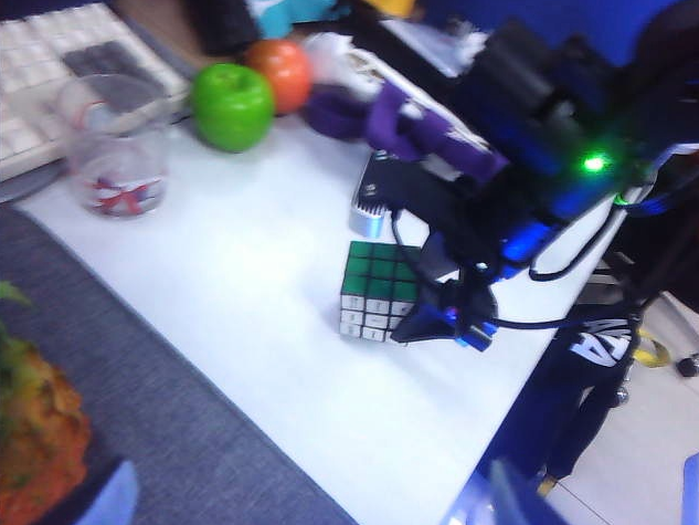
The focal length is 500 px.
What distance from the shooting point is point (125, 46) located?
487 mm

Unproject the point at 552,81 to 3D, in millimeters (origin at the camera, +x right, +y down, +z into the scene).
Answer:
(105, -94, 260)

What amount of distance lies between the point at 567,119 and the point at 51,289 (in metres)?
0.342

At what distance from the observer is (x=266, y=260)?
443mm

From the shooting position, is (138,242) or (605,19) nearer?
(138,242)

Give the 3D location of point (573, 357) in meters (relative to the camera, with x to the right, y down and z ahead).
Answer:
(0.435, 0.185, 0.970)

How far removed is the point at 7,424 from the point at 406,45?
1.853 ft

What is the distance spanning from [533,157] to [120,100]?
32.9 cm

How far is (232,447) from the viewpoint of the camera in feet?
1.048

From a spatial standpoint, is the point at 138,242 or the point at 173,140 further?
the point at 173,140

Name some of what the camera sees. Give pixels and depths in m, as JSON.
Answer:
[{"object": "green apple", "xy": [231, 105], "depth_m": 0.466}, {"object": "orange fruit", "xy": [285, 73], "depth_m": 0.525}]

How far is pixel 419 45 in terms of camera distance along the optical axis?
0.626 metres

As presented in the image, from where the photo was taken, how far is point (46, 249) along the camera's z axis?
1.196 feet

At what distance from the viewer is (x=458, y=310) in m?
0.313

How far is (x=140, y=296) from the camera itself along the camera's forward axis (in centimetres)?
38.8

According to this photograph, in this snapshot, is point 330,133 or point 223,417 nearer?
point 223,417

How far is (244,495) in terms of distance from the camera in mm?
303

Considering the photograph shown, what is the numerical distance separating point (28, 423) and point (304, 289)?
25.1 cm
